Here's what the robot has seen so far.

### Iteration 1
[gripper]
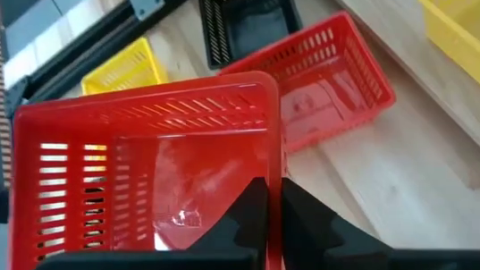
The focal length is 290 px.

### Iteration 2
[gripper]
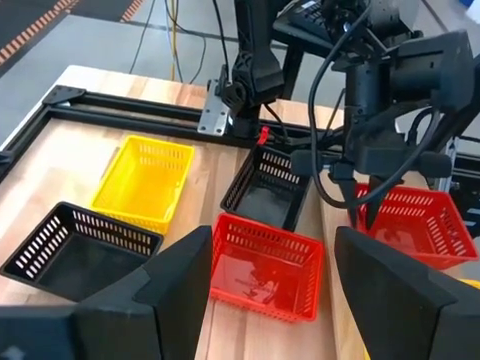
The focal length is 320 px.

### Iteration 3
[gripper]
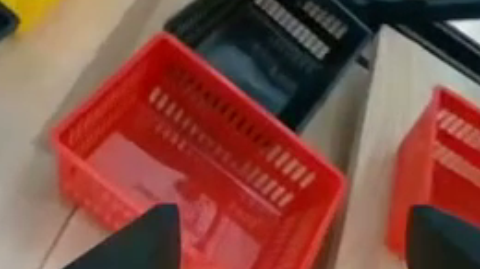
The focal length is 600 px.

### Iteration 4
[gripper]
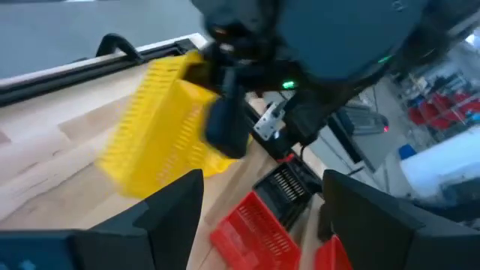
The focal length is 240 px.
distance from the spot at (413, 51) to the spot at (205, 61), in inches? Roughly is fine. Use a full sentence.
The spot at (413, 51) and the spot at (205, 61) sit about 7 in from each other.

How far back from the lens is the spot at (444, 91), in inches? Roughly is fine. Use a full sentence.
In this image, the depth of the spot at (444, 91) is roughly 173 in.

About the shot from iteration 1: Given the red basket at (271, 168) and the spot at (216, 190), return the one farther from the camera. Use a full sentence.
Of the red basket at (271, 168) and the spot at (216, 190), the more remote from the camera is the spot at (216, 190).

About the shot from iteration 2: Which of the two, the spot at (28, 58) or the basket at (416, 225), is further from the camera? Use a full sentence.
Ranking the spot at (28, 58) and the basket at (416, 225) by depth, the farther comes out as the spot at (28, 58).

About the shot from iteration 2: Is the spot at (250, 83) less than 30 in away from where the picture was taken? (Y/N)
Y

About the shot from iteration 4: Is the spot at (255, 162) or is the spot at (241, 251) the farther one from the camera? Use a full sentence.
Of the spot at (255, 162) and the spot at (241, 251), the one farther from the camera is the spot at (255, 162).

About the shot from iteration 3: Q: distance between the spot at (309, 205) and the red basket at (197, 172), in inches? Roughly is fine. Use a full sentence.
Measured in 3D, the distance from the spot at (309, 205) to the red basket at (197, 172) is 3 in.

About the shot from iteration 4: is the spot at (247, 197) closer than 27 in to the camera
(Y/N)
Y

